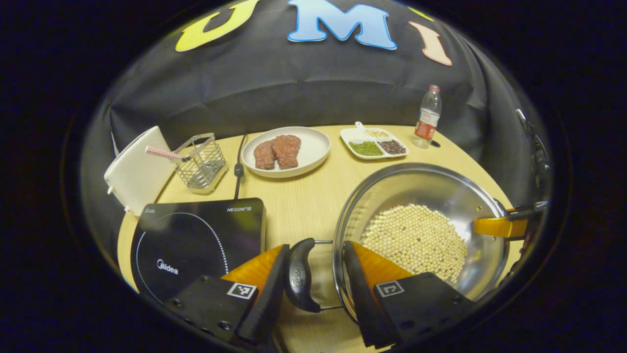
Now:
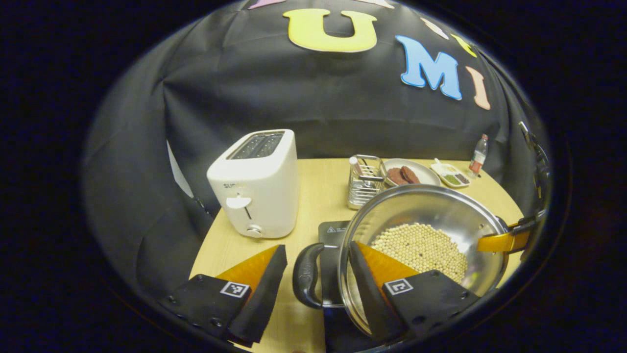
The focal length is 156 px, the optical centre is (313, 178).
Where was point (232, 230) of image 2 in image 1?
hidden
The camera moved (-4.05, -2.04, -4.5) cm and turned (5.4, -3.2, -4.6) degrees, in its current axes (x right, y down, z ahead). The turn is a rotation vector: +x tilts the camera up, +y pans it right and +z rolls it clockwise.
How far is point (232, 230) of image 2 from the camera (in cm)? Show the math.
In image 1: hidden, so can't triangulate
Depth by eye ≈ 28.3 cm
